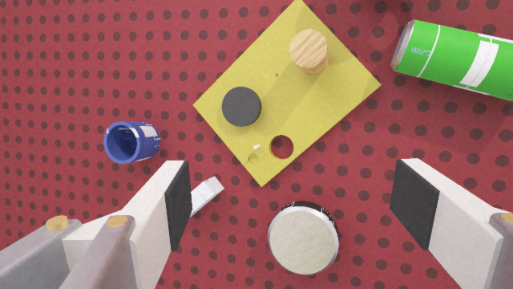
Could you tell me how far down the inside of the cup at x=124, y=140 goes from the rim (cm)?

4.6

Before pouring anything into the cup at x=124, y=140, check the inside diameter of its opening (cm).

4.7

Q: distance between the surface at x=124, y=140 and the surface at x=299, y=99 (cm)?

25.6

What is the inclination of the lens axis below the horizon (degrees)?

74

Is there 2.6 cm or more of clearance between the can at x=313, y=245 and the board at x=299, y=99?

Yes

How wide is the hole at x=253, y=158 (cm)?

1.4

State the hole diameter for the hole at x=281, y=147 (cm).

3.2

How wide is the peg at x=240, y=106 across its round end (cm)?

5.0

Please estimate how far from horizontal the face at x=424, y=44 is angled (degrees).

2

